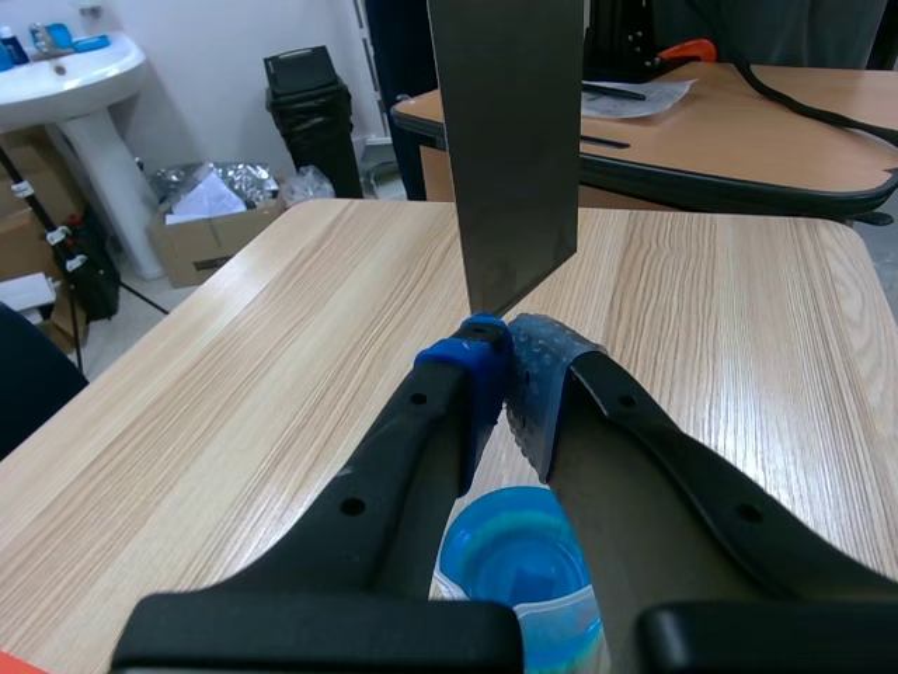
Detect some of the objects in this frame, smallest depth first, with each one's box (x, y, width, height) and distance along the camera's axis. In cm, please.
1. blue plastic cup: [435, 487, 167, 184]; 27.0 cm
2. white paper sheet: [582, 80, 115, 39]; 76.2 cm
3. cardboard box: [39, 284, 49, 70]; 168.3 cm
4. cardboard box: [0, 209, 62, 72]; 171.8 cm
5. white pedestal sink: [0, 34, 163, 245]; 178.3 cm
6. cardboard box: [0, 126, 86, 99]; 189.6 cm
7. metal faucet: [29, 22, 45, 38]; 195.9 cm
8. cardboard box: [147, 199, 138, 89]; 198.5 cm
9. white paper sheet: [171, 171, 76, 48]; 198.9 cm
10. black trash bin: [265, 46, 97, 152]; 204.9 cm
11. clear plastic bag: [281, 166, 54, 42]; 212.2 cm

